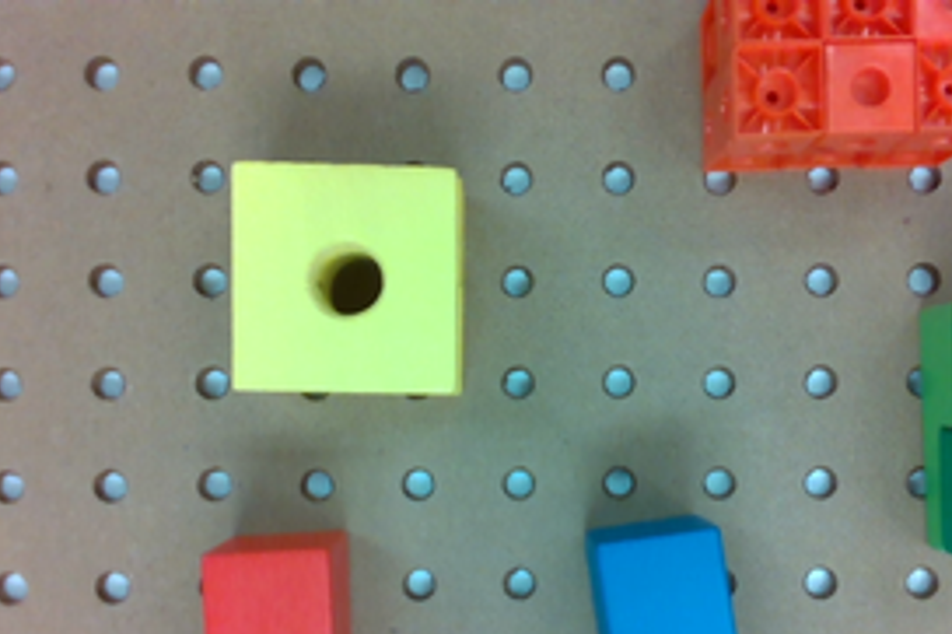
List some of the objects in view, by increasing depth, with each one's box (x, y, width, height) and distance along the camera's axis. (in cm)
- red rectangular block: [812, 42, 105, 126]; 23.3 cm
- red rectangular block: [707, 42, 119, 126]; 23.4 cm
- yellow cube with hole: [231, 161, 231, 235]; 26.3 cm

